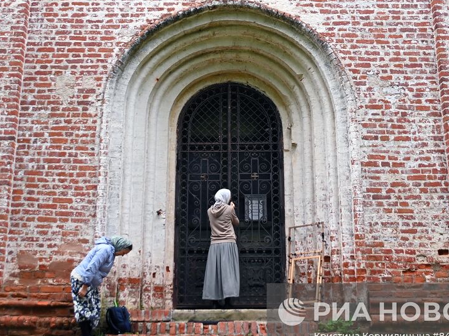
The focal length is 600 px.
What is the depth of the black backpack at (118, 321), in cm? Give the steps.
Endpoints: (118, 305), (118, 334)
True span ≈ 29.0 cm
Apparent span = 334 − 305 = 29 px
Depth = focal length × true span ÷ apparent span = 600 × 29.0 ÷ 29 = 600.0 cm
